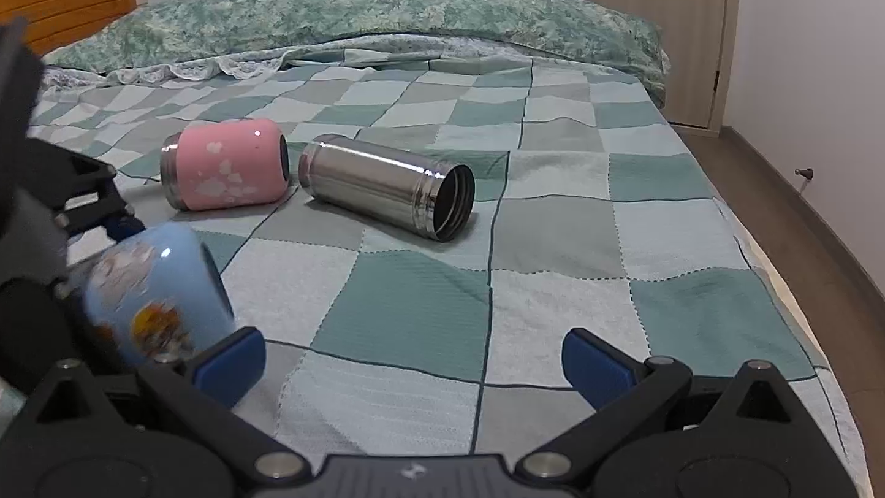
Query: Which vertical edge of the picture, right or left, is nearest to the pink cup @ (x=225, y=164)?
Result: left
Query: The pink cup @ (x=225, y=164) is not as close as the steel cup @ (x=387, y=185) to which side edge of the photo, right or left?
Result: right
